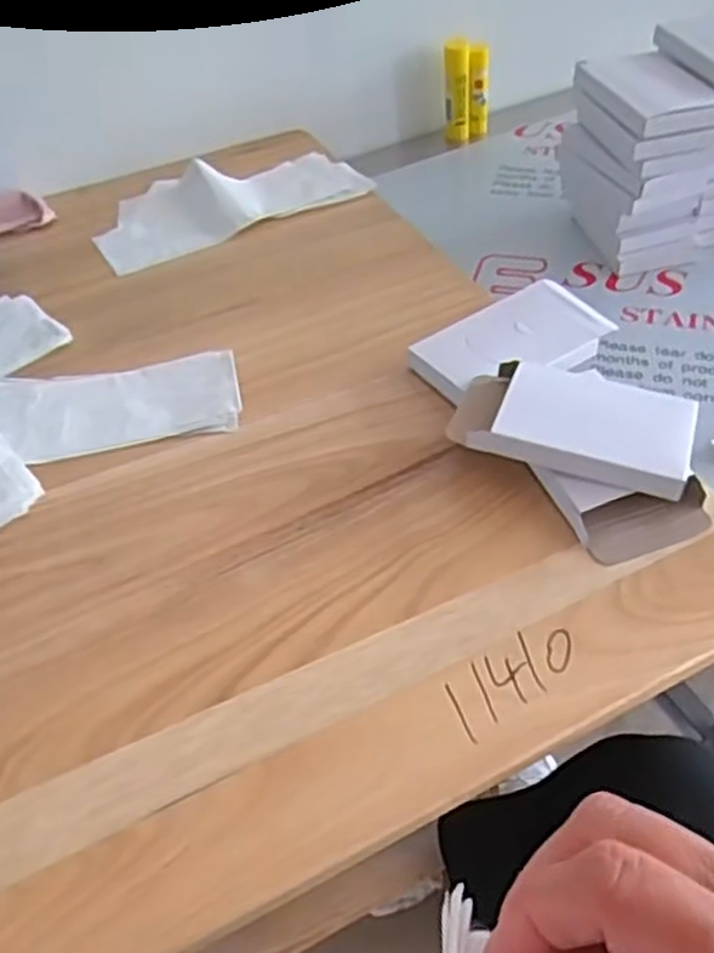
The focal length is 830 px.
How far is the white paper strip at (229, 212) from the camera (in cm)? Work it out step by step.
Edge pixels: (97, 248), (345, 164)
Actual size: about 27.1 cm
Apparent size = sqrt((345 - 97)^2 + (248 - 164)^2) = 262 px
Depth = focal length * actual size / apparent size = 830 * 27.1 / 262 = 85.9 cm
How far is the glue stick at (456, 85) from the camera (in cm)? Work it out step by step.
Edge pixels: (456, 38), (456, 146)
Actual size: about 13.4 cm
Apparent size = 146 - 38 = 108 px
Depth = focal length * actual size / apparent size = 830 * 13.4 / 108 = 103.0 cm
